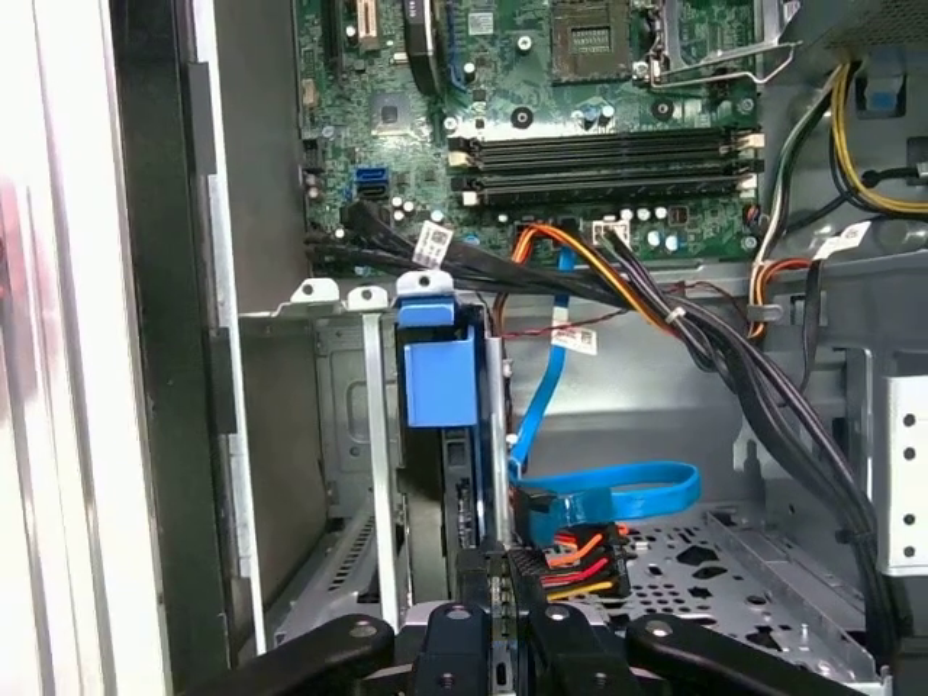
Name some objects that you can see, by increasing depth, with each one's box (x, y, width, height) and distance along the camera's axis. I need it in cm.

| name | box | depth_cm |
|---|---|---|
| yellow cable | [523, 225, 150, 109] | 26.0 |
| yellow cable | [832, 65, 96, 150] | 28.5 |
| black RAM slot | [470, 170, 275, 37] | 29.4 |
| black RAM slot | [477, 128, 270, 23] | 29.9 |
| black RAM slot | [455, 160, 305, 30] | 30.0 |
| black RAM slot | [476, 146, 252, 28] | 30.1 |
| black RAM slot | [471, 138, 260, 23] | 30.4 |
| green motherboard | [296, 0, 464, 262] | 30.9 |

